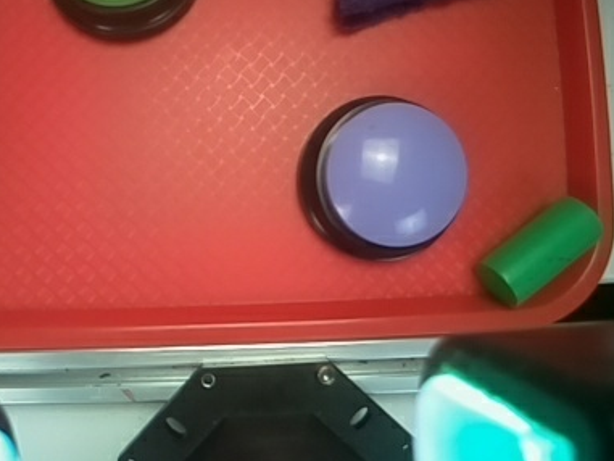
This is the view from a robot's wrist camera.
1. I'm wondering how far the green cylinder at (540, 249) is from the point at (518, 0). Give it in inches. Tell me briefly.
Straight line: 5.6 in.
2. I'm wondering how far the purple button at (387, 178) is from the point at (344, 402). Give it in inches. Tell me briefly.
Straight line: 4.5 in.
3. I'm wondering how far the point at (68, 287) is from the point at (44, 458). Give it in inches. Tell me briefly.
Straight line: 3.7 in.
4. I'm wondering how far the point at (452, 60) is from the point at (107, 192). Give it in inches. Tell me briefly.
Straight line: 8.1 in.
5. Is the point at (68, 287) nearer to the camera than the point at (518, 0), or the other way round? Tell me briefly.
Going with the point at (68, 287).
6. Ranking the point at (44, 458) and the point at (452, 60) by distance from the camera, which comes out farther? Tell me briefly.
It would be the point at (452, 60).
